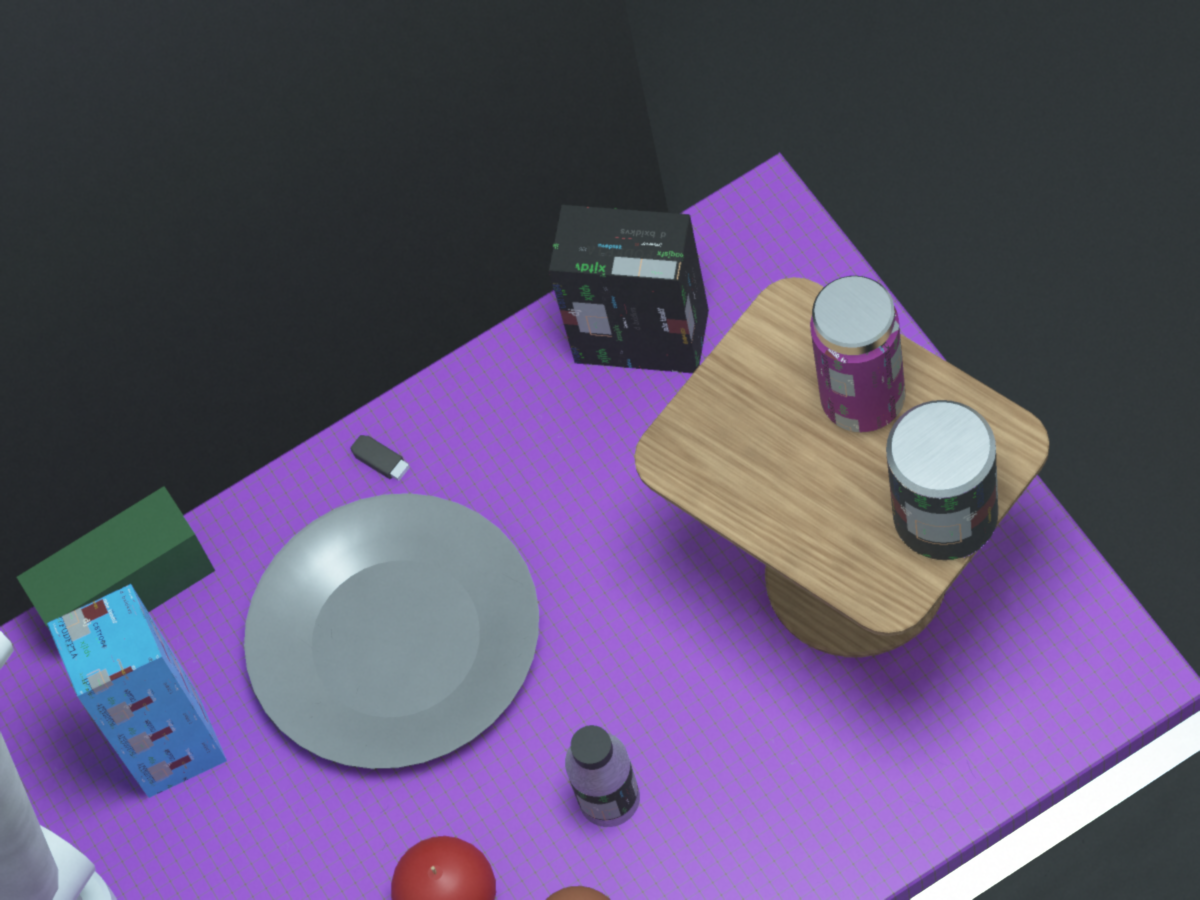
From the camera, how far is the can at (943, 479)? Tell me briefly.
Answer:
Looks like 2.18 m.
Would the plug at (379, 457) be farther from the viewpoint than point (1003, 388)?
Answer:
Nope
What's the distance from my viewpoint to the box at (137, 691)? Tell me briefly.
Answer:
Maybe 2.36 m.
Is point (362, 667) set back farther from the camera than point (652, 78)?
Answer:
Nope
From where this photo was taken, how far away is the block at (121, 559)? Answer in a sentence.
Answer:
I'd say 2.52 m.
